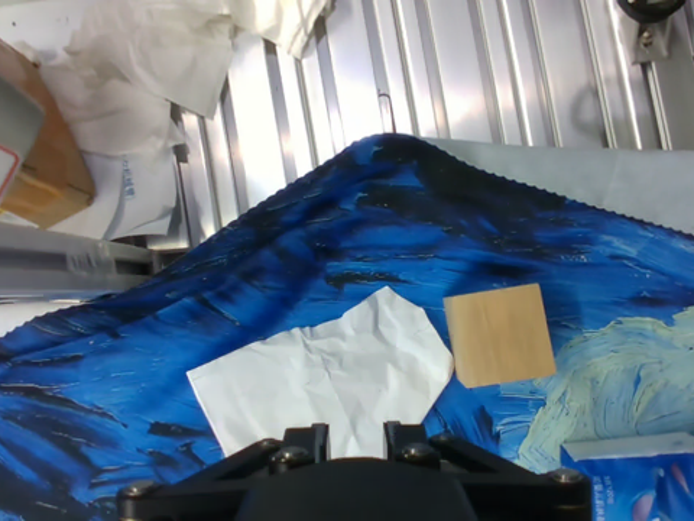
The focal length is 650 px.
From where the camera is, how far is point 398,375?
466mm

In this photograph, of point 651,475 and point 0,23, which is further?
point 0,23

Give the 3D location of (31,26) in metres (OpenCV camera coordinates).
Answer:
(-0.235, -0.174, 0.494)

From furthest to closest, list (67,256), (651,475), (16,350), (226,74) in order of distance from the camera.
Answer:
1. (226,74)
2. (16,350)
3. (651,475)
4. (67,256)

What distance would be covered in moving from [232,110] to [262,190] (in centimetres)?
6.5

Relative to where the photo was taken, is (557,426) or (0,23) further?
(0,23)

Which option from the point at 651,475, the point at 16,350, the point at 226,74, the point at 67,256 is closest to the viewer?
the point at 67,256

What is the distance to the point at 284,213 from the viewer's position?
1.414 feet

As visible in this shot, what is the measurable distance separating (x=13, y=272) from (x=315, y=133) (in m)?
0.263

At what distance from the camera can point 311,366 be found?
469 mm

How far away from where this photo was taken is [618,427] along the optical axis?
0.463m

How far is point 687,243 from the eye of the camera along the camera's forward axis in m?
0.469

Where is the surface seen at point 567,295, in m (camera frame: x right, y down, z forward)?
(0.160, 0.026, 0.469)

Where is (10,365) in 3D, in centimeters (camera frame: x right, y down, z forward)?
(-24.0, 7.5, 47.7)

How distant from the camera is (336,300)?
47.1cm

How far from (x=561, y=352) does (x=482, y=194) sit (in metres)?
0.127

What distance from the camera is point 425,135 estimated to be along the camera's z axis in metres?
0.484

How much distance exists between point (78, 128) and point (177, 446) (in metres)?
0.241

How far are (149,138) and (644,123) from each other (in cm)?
36.5

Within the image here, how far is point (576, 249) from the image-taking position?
1.550ft

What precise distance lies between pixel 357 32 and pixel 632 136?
8.63 inches

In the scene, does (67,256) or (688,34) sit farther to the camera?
(688,34)

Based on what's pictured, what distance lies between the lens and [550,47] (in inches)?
19.15
